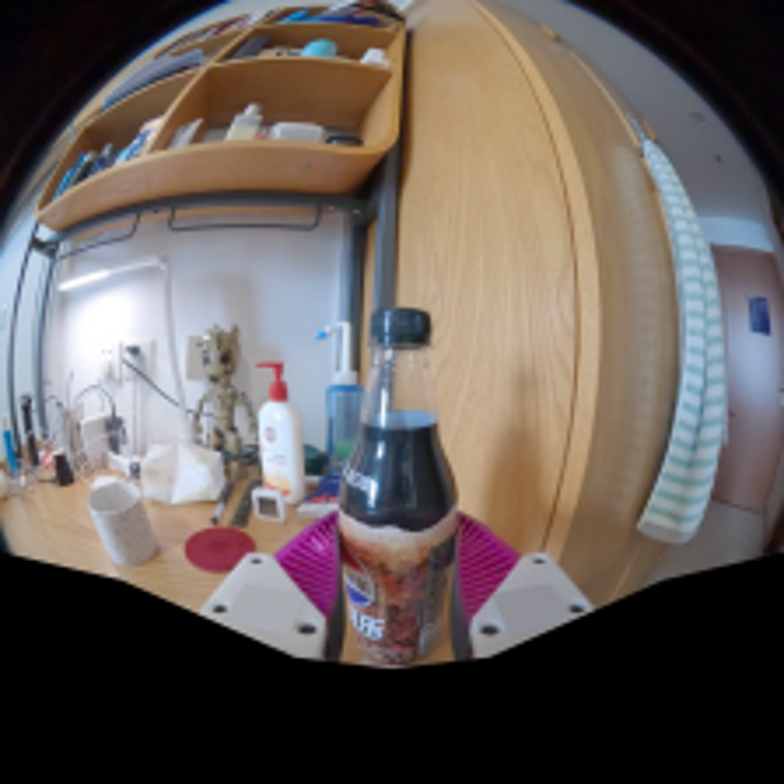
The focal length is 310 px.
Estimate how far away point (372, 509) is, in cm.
10.0
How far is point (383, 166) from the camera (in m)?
0.43
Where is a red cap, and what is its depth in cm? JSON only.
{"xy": [278, 390], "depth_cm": 39.3}
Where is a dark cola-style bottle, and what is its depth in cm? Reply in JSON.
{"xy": [397, 495], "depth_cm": 10.0}
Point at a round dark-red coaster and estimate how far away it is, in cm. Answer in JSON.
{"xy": [211, 547], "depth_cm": 26.5}
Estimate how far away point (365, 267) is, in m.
0.61
